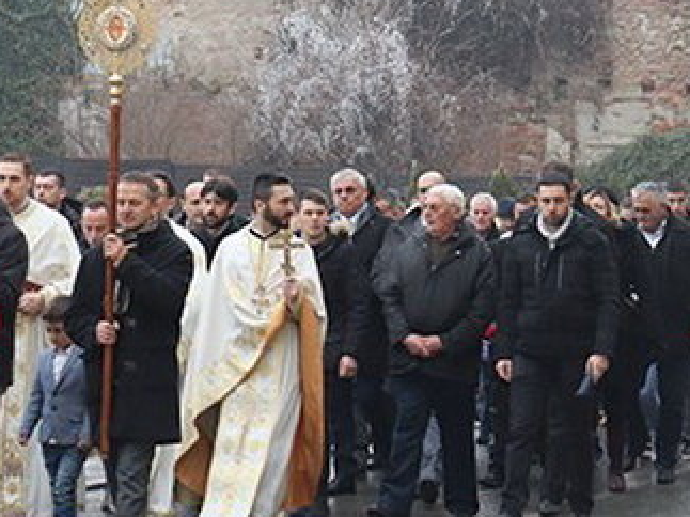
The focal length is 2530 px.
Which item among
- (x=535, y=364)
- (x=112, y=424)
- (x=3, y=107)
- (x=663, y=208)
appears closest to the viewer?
(x=112, y=424)

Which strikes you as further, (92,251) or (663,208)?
(663,208)

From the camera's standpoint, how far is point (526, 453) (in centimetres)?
1400

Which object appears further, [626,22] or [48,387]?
[626,22]

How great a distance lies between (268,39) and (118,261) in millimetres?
39374

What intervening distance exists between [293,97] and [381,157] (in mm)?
2145

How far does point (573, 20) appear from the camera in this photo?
51010mm

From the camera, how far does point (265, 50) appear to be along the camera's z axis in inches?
1998

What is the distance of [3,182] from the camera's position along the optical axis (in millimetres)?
13640

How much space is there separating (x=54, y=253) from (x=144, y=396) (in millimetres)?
2102

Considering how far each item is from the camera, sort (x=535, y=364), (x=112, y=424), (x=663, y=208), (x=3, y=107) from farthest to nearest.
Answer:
(x=3, y=107), (x=663, y=208), (x=535, y=364), (x=112, y=424)

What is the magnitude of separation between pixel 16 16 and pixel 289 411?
35375 mm

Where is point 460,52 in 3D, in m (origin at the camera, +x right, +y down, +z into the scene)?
(2.29, -4.09, 50.22)

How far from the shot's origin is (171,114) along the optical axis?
161 ft

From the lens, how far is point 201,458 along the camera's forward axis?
45.0 feet

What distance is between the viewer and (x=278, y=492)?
44.3 ft

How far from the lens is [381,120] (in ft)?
156

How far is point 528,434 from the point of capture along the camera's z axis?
1406cm

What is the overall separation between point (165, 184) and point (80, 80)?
3505 cm

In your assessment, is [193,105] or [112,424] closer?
[112,424]

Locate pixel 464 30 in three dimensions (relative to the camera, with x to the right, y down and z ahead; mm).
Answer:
(2376, -4519, 50254)

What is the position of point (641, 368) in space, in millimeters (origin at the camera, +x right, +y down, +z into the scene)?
(1978, 733, 16844)

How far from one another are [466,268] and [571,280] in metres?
0.68
